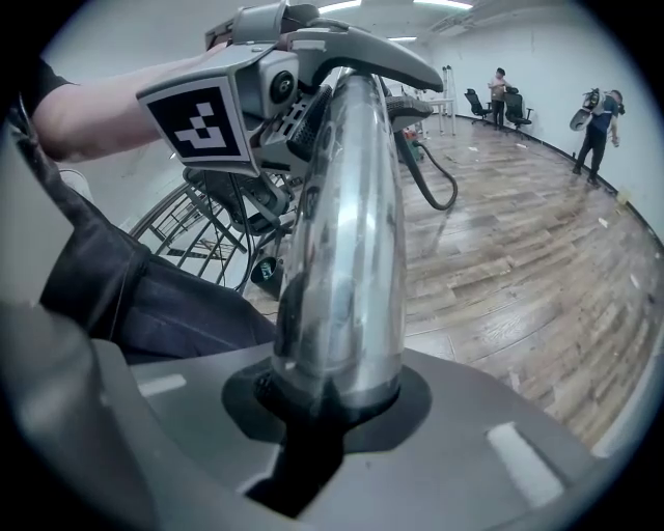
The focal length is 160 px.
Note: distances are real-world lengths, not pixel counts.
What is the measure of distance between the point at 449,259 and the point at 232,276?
75.15 inches

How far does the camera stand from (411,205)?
126.8 centimetres

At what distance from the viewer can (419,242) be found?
1010 mm

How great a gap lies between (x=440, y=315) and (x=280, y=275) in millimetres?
981

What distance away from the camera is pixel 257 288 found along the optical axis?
52.11 inches

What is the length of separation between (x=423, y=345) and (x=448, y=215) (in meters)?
0.998

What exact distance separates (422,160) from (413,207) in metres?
1.196

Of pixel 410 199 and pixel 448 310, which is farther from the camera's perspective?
pixel 410 199

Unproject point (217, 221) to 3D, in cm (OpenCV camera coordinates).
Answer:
(-110.1, -37.9, 128.6)

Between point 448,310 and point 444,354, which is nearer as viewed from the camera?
point 444,354

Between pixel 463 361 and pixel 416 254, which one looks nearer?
pixel 463 361

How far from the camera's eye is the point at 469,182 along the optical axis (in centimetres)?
121.3

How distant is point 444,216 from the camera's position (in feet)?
3.504

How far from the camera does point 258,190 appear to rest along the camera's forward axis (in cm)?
99.5

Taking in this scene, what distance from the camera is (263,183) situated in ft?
3.168

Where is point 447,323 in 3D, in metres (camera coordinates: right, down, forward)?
(0.570, 0.308, 0.656)

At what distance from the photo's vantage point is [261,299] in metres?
1.222

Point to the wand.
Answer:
[342,240]
